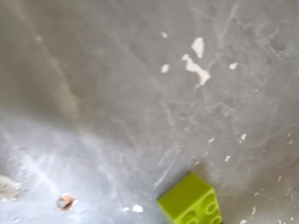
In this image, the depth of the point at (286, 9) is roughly 16.8 centimeters.
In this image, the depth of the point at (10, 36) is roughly 8.4 centimeters.
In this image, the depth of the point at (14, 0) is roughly 8.3 centimeters.
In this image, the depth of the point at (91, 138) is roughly 11.7 centimeters.
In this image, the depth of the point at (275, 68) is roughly 18.2 centimeters.
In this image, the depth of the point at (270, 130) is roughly 20.7 centimeters.
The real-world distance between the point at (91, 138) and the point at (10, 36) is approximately 5.5 centimeters.
